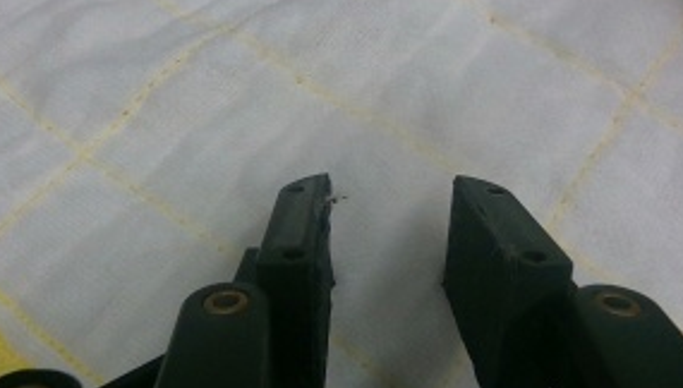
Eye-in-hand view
Which is closer to where the photo was taken from, the surface at (264, 15) or the surface at (657, 226)? the surface at (657, 226)
i need the depth for the surface at (509, 173) 12.1 centimeters
From where this photo was taken, how far away is the surface at (427, 147)? 12.5 centimeters
which of the surface at (171, 233) and the surface at (288, 63) does the camera see from farther away the surface at (288, 63)
What's the z-distance of the surface at (415, 75) from the camera? 13.5 centimeters
